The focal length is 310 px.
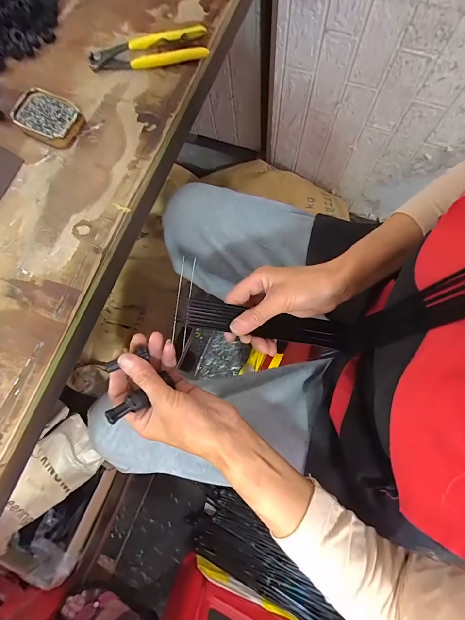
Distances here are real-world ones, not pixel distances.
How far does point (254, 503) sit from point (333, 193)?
1012mm

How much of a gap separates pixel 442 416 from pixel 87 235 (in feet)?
1.305

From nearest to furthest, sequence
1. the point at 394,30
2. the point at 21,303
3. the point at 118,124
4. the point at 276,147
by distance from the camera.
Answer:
the point at 21,303 < the point at 118,124 < the point at 394,30 < the point at 276,147

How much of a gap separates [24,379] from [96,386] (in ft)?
2.446

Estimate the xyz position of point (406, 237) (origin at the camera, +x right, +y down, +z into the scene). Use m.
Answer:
(0.187, -0.077, 0.330)

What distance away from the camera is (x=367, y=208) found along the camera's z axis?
106.6 centimetres

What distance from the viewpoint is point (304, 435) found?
409 mm

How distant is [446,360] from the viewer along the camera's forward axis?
0.695 feet

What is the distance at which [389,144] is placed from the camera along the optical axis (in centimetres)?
80.9

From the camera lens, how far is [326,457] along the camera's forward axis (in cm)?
39.2

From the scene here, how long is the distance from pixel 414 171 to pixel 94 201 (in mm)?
862

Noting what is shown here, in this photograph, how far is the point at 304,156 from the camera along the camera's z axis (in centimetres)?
95.1

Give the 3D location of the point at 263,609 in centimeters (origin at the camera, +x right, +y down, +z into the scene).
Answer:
(8.1, 78.7, 81.1)

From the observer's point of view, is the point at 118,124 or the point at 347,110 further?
the point at 347,110

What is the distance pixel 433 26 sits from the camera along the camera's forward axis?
0.554 meters

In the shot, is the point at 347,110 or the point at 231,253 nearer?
the point at 231,253

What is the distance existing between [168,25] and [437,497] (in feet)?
2.025

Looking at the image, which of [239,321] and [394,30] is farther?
[394,30]

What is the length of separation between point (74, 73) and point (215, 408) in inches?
19.23

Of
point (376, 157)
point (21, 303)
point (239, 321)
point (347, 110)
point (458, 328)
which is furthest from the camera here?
point (376, 157)

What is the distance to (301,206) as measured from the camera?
963 millimetres

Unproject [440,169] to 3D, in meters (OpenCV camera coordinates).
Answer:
(0.557, -0.377, 0.828)

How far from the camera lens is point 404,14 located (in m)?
0.546
